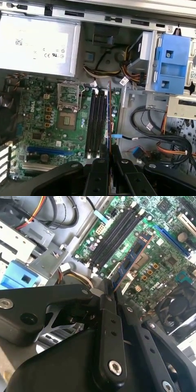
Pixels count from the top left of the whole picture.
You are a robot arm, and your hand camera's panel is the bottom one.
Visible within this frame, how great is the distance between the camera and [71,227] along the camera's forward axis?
0.352 meters

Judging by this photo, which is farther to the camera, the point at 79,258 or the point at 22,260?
the point at 79,258

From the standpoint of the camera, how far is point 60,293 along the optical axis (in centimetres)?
9.6

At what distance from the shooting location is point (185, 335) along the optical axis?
0.281m

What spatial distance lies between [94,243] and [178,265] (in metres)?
0.203

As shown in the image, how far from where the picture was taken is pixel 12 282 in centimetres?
23.6

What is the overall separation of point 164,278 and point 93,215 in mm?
220

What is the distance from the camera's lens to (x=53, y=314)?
93 millimetres

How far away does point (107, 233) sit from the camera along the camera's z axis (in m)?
0.336

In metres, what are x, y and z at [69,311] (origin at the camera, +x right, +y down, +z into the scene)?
(-0.019, 0.011, 0.106)

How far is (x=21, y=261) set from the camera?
22.6cm

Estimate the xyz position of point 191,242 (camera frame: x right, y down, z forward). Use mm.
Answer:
(204, -112, 341)

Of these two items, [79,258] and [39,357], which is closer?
[39,357]

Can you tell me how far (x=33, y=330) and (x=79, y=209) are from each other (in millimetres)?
328

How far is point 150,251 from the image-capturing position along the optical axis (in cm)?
35.8

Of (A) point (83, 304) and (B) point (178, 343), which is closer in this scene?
(A) point (83, 304)

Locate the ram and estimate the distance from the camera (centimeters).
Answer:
(132, 258), 13.6 centimeters

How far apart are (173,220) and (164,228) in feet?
0.083
